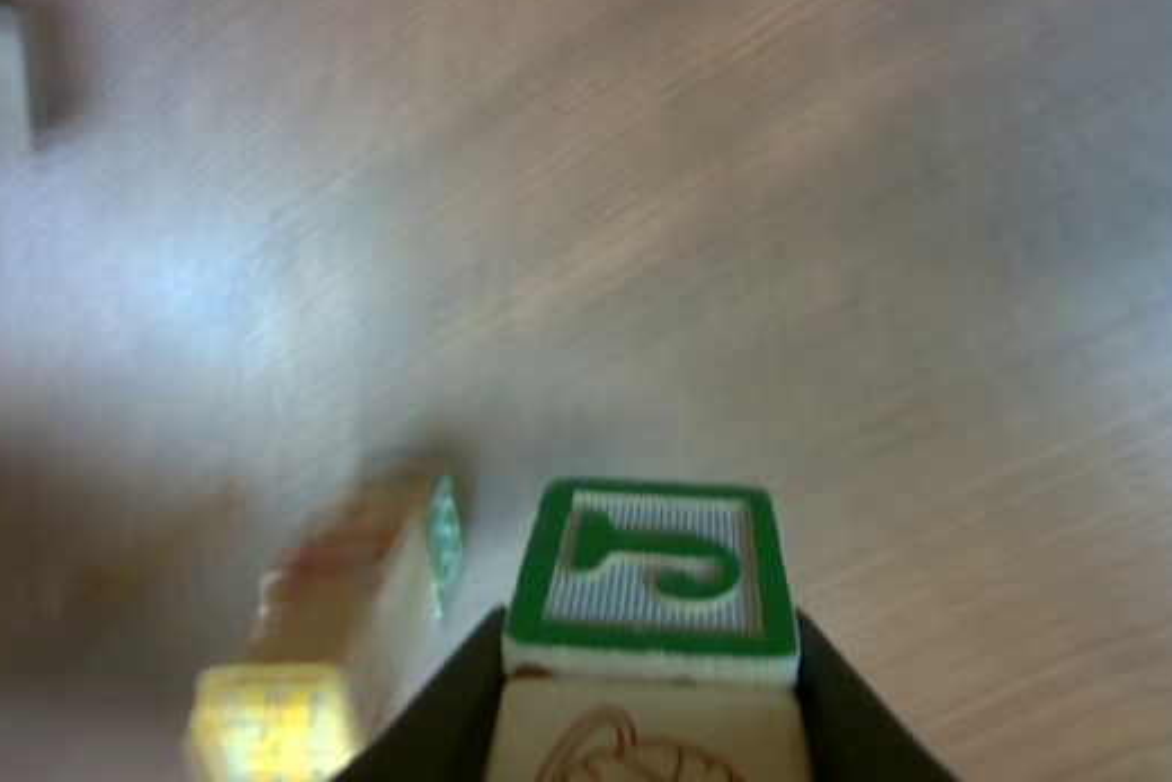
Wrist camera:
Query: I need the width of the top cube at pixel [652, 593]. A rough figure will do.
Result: 0.03 metres
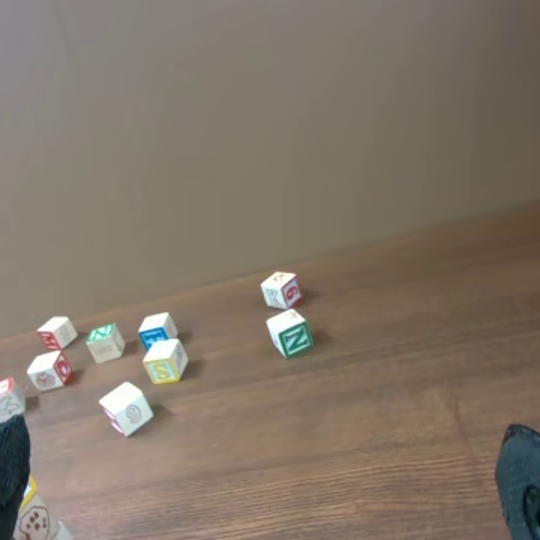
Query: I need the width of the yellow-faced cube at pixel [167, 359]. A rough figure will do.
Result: 0.04 metres
